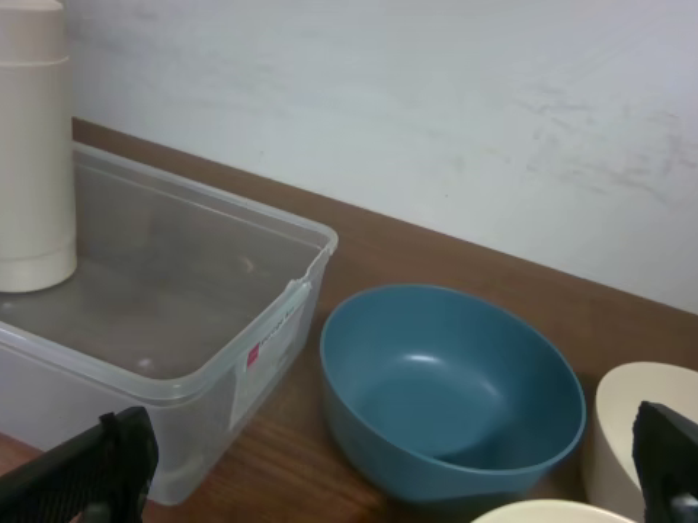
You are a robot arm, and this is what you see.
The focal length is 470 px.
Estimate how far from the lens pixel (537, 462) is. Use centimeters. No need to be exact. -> 26 cm.
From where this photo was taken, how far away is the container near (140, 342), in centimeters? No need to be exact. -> 35 cm.
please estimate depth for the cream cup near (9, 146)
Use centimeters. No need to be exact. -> 31 cm.
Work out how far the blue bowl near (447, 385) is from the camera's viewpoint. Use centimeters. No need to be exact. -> 36 cm.
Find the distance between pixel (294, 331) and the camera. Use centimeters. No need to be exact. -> 30 cm.
